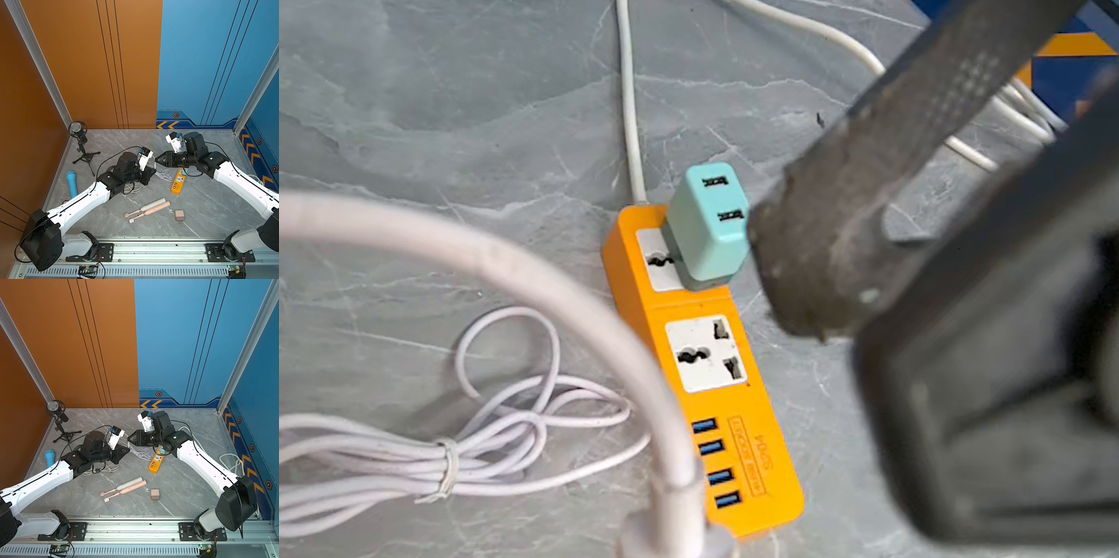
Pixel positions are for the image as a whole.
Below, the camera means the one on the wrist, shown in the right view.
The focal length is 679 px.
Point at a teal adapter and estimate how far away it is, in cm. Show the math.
Position in the image: (707, 221)
Opposite edges: (706, 165), (709, 288)
Apparent span = √((709 - 706)² + (288 - 165)²) = 123 px
Actual span ≈ 5.4 cm
Depth = focal length · actual span / apparent span = 679 · 5.4 / 123 = 29.8 cm
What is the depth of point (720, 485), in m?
0.29
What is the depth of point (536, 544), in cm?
28.2
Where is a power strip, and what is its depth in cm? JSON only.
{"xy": [701, 362], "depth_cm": 31.5}
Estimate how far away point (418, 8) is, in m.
0.40
